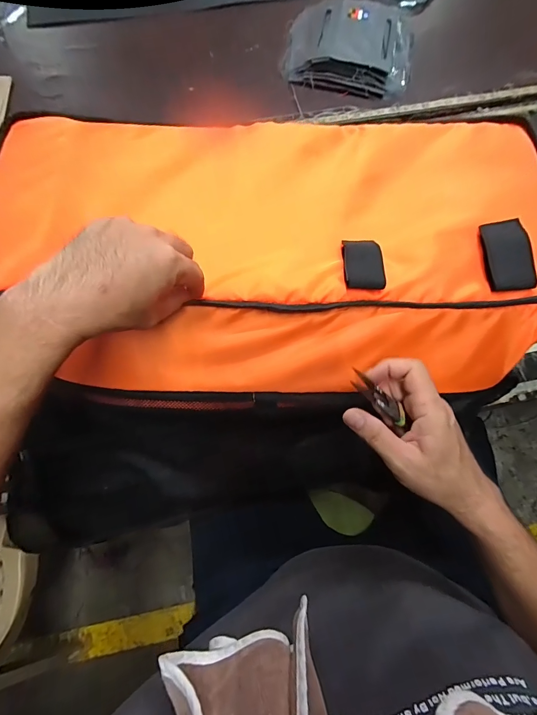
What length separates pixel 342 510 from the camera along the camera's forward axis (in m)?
0.608

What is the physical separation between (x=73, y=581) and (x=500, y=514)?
4.206 feet

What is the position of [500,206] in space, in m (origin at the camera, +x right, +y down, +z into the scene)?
(0.256, -0.166, 0.379)

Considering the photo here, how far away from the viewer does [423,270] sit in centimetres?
37.9

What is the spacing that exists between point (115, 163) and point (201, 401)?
0.996 feet

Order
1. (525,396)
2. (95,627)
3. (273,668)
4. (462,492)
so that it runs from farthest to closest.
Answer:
1. (95,627)
2. (525,396)
3. (462,492)
4. (273,668)

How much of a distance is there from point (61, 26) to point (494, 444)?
1.767 metres

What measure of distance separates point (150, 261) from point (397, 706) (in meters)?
0.348

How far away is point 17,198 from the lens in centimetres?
37.3

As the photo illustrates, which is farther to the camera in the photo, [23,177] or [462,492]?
[23,177]

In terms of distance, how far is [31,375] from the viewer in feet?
0.755

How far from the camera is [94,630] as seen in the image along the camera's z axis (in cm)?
104.2

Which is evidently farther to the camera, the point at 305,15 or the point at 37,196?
the point at 305,15

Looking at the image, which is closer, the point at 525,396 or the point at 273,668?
the point at 273,668

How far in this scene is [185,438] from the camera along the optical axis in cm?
49.3

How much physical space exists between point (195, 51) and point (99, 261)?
2.735ft

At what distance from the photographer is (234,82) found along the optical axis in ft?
2.403

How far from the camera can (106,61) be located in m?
0.782

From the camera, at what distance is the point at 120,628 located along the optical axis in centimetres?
104.0

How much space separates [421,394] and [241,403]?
0.611 feet

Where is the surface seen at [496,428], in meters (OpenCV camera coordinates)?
(0.821, 0.257, 1.245)

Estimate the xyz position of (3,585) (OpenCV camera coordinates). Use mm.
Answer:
(-545, 470, 702)

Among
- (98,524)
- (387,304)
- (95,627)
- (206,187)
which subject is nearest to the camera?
(387,304)
